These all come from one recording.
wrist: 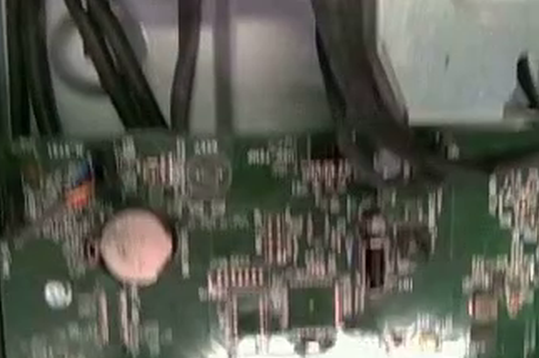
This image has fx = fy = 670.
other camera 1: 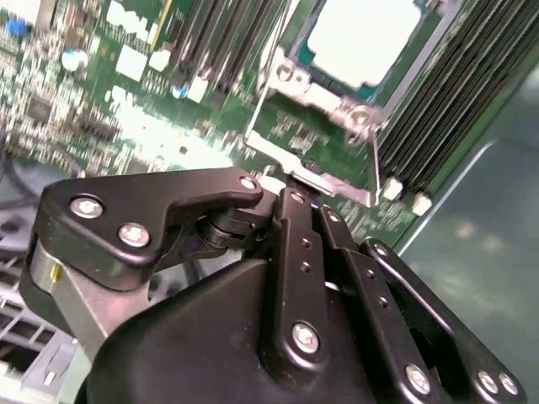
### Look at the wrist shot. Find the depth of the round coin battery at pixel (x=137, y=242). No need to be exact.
~182 millimetres

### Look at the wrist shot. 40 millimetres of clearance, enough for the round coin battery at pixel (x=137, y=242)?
Yes

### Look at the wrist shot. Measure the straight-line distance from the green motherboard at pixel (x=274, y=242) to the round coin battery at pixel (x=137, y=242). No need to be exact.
~38 millimetres

